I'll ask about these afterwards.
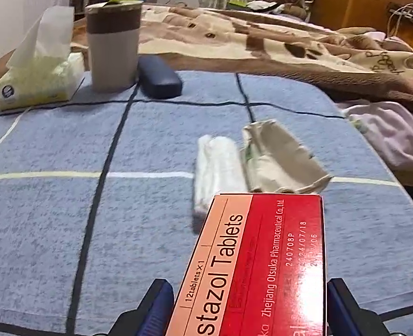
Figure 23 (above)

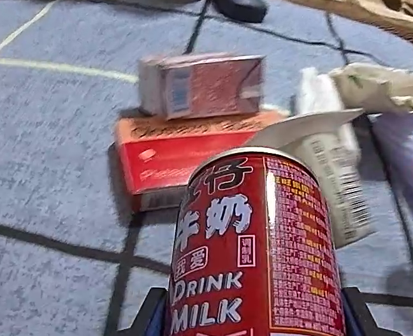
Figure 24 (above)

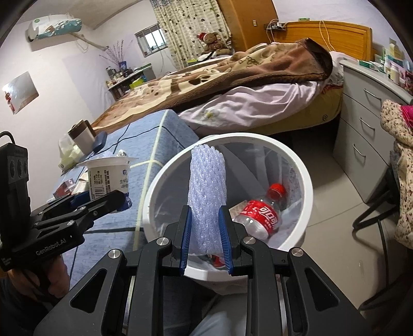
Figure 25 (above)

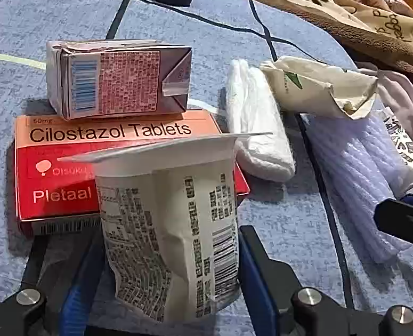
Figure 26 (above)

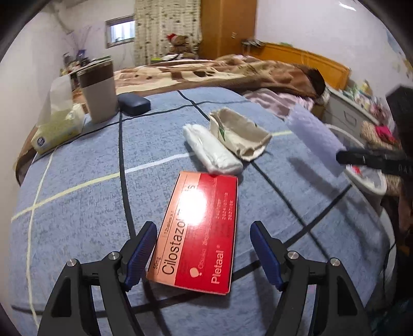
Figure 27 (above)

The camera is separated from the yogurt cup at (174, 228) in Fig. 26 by 3.6 inches.
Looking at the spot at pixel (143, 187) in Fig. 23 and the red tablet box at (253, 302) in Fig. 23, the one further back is the spot at pixel (143, 187) in Fig. 23.
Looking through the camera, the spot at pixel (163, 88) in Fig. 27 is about 22.8 inches away.
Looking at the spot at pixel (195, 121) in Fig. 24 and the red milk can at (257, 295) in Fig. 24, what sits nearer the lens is the red milk can at (257, 295) in Fig. 24.
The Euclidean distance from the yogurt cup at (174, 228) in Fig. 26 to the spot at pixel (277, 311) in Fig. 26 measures 1.4 inches.
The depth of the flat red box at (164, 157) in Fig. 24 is 8.4 inches.
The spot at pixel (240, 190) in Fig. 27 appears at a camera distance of 6.9 inches.
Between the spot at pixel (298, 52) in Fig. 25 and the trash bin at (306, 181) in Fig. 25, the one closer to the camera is the trash bin at (306, 181) in Fig. 25.
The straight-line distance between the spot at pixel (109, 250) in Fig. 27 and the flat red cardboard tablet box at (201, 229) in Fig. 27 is 3.6 inches.
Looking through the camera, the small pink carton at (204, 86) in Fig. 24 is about 9.3 inches away.
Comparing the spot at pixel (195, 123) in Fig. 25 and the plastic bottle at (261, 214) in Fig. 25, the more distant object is the spot at pixel (195, 123) in Fig. 25.
